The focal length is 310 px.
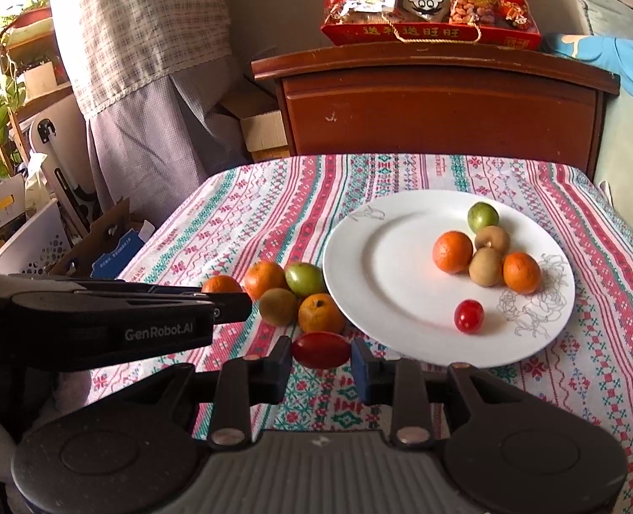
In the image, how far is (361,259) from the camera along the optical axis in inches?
9.70

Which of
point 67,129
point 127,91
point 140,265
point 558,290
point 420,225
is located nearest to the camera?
point 558,290

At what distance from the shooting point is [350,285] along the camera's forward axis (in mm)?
220

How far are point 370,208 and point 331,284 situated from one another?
10.8 cm

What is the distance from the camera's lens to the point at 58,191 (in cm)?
57.5

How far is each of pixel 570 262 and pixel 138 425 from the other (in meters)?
0.311

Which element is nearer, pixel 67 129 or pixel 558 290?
pixel 558 290

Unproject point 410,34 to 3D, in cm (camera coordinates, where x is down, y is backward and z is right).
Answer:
(-40.6, -44.7, 16.8)

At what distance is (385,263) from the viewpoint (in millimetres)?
246

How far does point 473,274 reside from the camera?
0.209 meters

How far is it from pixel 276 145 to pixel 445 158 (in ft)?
1.080

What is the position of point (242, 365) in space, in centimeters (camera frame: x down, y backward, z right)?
(3.2, -8.9, -2.2)

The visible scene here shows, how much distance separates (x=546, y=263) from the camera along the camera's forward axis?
20.6cm

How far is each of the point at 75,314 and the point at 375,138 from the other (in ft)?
1.294

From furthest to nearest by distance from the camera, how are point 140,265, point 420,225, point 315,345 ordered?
point 140,265, point 420,225, point 315,345

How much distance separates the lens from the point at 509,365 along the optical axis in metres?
0.161

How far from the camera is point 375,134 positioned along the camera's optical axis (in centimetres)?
39.1

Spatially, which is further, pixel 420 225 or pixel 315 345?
pixel 420 225

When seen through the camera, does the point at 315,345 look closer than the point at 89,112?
Yes

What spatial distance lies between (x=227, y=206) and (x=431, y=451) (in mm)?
382

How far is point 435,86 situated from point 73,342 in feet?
1.337

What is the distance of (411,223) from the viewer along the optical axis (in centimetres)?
28.3

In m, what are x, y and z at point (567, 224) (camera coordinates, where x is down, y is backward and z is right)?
(-0.037, -0.249, 0.260)
